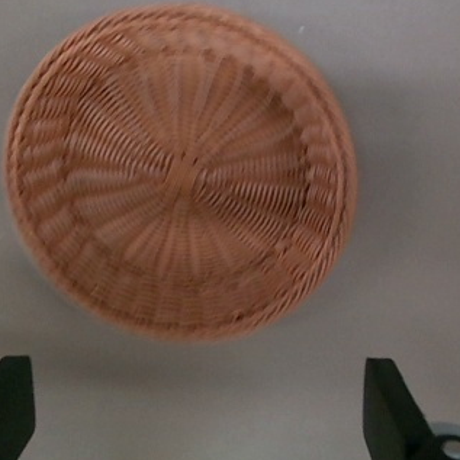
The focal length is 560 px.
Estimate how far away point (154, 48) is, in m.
0.467
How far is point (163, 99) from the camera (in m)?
0.488
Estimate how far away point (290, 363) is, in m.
0.579
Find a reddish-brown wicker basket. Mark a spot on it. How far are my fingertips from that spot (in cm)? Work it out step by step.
Where the fingertips would meet: at (203, 366), depth ≈ 16.3 cm
Reddish-brown wicker basket: at (176, 170), depth ≈ 50.7 cm
Forward = object depth - fingertip depth = 50.7 - 16.3 = 34.4 cm
Right of the fingertips ≈ -4.9 cm
Down from the fingertips ≈ -6.6 cm
Distance = √(forward² + right² + down²) = √(34.4² + (-4.9)² + (-6.6)²) = 35.4 cm
